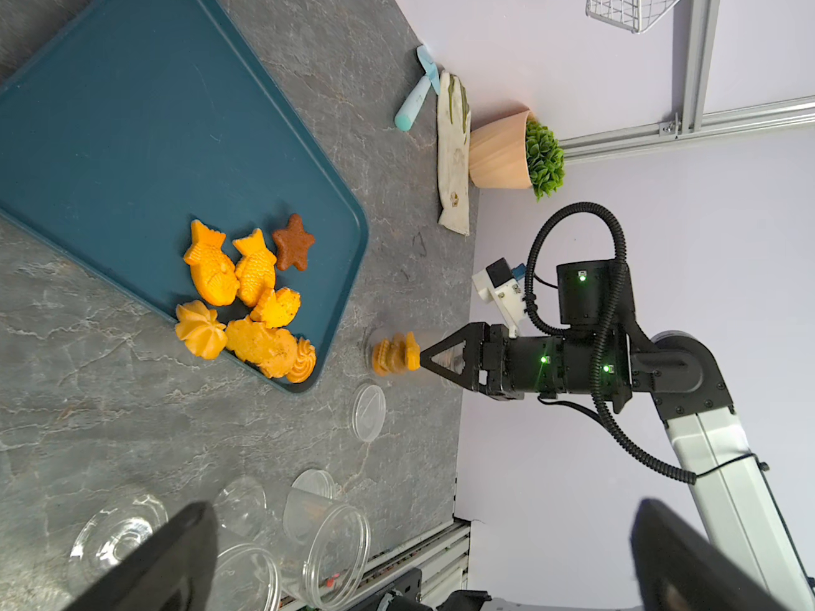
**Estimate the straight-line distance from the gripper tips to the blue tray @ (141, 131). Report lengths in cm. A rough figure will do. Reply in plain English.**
Distance is 31 centimeters.

